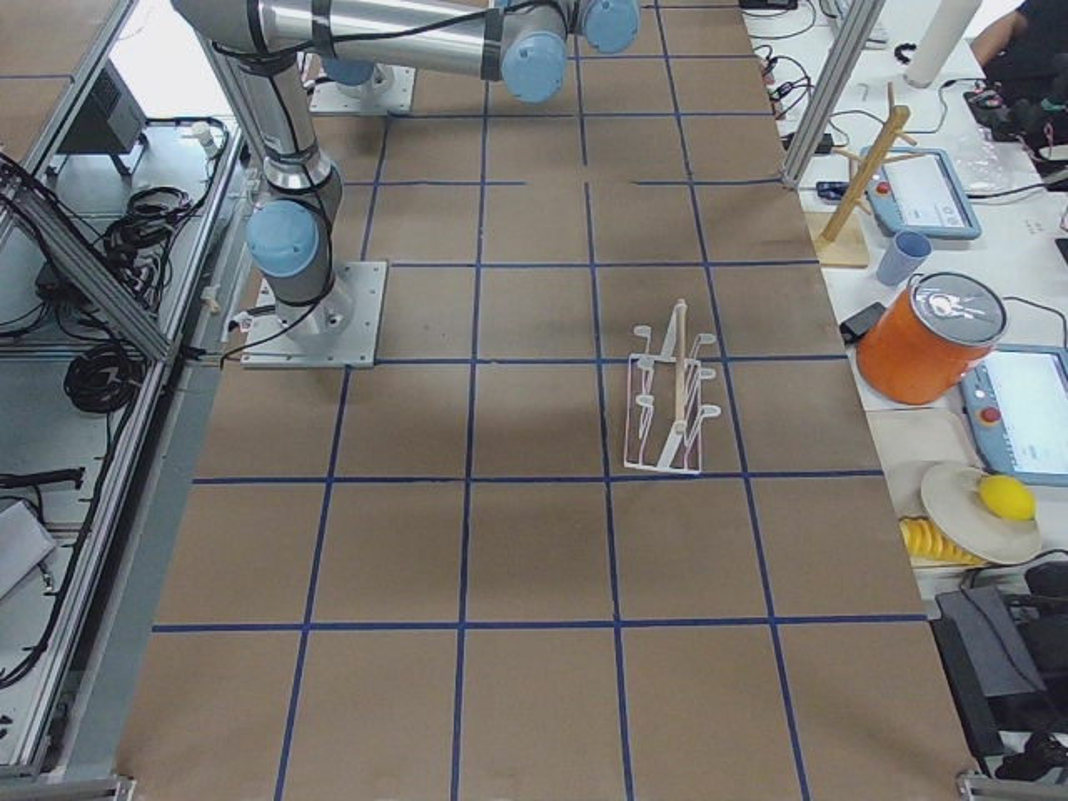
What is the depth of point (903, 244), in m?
1.305
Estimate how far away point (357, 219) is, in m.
1.361
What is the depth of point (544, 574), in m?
0.982
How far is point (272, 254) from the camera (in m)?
1.016
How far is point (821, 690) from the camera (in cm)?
89.3
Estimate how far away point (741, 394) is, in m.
1.141
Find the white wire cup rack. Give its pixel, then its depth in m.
(664, 413), 1.118 m
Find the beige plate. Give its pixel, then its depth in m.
(953, 498), 1.086 m
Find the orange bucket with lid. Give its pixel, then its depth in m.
(945, 324), 1.058 m
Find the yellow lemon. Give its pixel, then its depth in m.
(1007, 496), 1.039 m
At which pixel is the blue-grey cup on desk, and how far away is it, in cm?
(908, 251), 130.1 cm
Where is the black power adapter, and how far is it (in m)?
(851, 329), 1.254 m
